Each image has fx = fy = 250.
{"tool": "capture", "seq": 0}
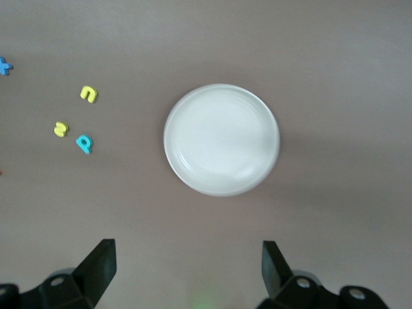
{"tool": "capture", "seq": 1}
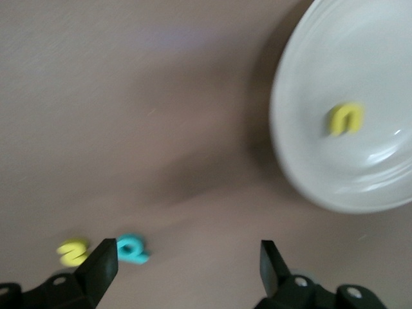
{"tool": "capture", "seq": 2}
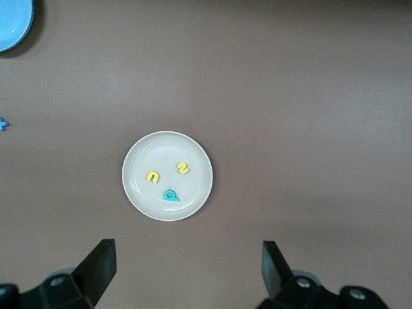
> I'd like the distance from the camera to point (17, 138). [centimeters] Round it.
Roughly 57 centimetres.
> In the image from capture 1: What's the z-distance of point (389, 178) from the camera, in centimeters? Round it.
Roughly 23 centimetres.
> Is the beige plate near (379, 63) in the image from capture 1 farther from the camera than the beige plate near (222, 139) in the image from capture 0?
No.
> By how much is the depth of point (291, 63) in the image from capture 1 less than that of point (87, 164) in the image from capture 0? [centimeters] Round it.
31 centimetres.
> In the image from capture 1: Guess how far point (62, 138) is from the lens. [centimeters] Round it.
Roughly 19 centimetres.
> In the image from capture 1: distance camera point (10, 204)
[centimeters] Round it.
Roughly 21 centimetres.
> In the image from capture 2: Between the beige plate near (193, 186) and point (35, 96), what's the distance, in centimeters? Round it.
Roughly 41 centimetres.
